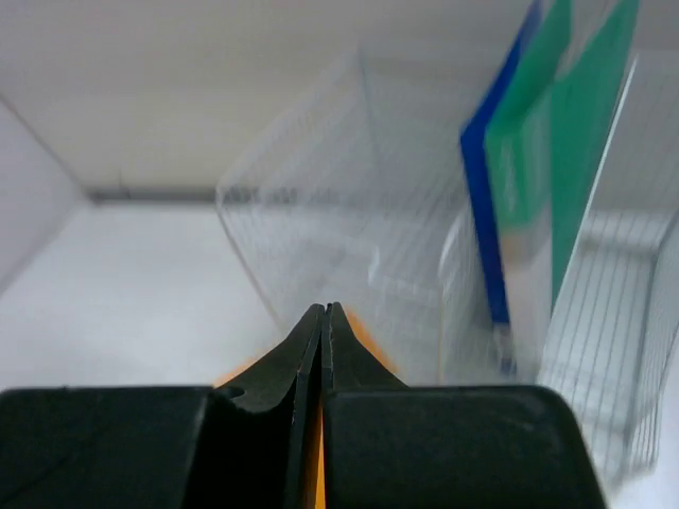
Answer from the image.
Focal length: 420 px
- Which of these is closer to the viewer: the spot at (x=30, y=71) or the spot at (x=520, y=15)?
(1) the spot at (x=30, y=71) (2) the spot at (x=520, y=15)
- (2)
- Give an estimate of the distance between the spot at (x=430, y=303) and the spot at (x=541, y=53).
(1) 22.0 centimeters (2) 40.9 centimeters
- (1)
- Verify: the spot at (x=430, y=303) has smaller depth from the camera than the spot at (x=598, y=291).
(1) No (2) Yes
- (2)
- closest to cam between the spot at (x=62, y=75) and the spot at (x=541, y=53)?
(1) the spot at (x=62, y=75) (2) the spot at (x=541, y=53)
- (2)
- Measure the spot at (x=598, y=291) to the spot at (x=30, y=71), straight line.
(1) 56.1 centimeters (2) 34.8 centimeters (3) 90.5 centimeters
- (3)
